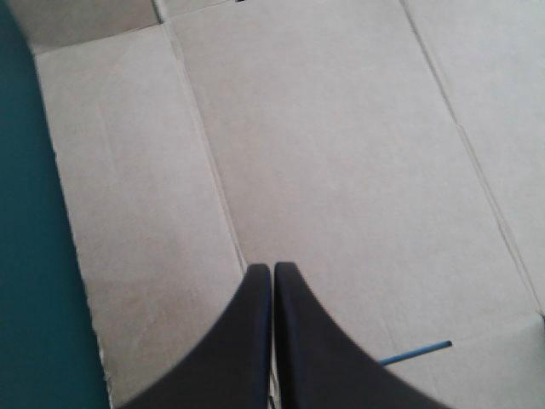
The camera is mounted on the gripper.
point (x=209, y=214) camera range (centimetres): 28.8
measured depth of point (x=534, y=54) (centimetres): 29.2
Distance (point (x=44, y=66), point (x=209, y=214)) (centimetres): 16.7
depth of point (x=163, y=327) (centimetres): 27.4
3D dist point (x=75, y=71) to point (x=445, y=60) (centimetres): 26.5
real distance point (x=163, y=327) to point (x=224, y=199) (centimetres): 9.1
